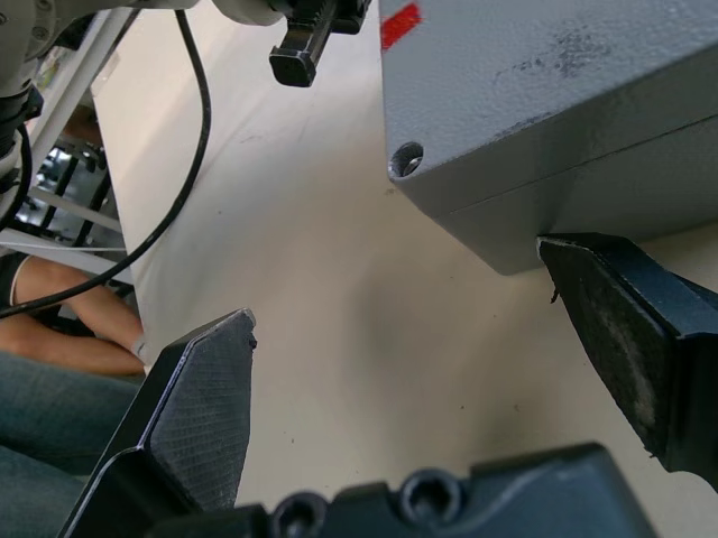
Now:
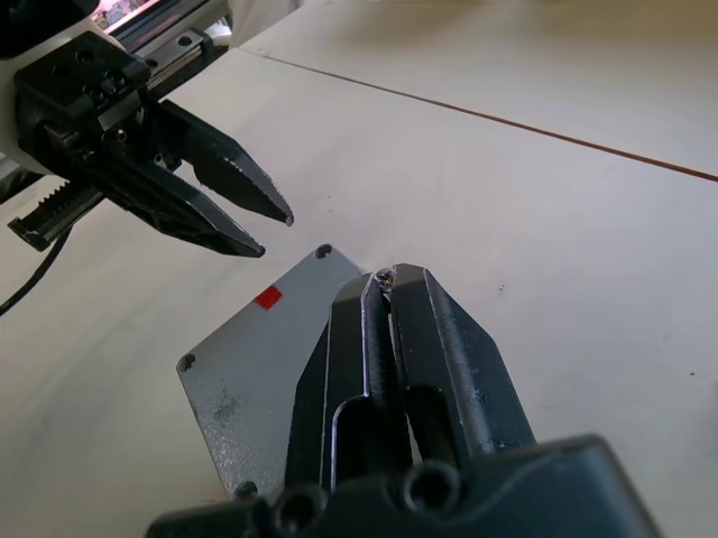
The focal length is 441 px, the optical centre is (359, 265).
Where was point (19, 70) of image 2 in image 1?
out of view
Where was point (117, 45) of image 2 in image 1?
out of view
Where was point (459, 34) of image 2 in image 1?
out of view
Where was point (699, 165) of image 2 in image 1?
out of view
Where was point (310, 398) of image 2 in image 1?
on the gripper
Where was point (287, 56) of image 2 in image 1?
out of view
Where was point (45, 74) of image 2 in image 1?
out of view
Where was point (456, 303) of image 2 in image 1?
on the gripper
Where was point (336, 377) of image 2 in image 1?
on the gripper
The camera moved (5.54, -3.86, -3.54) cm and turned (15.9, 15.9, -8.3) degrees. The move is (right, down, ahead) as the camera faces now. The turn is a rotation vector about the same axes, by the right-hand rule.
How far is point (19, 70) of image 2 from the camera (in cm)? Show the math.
Same point in image 1: out of view, so can't triangulate
Depth ~ 14.5 cm
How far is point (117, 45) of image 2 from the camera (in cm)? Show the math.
Same point in image 1: out of view, so can't triangulate
Depth ~ 16.0 cm
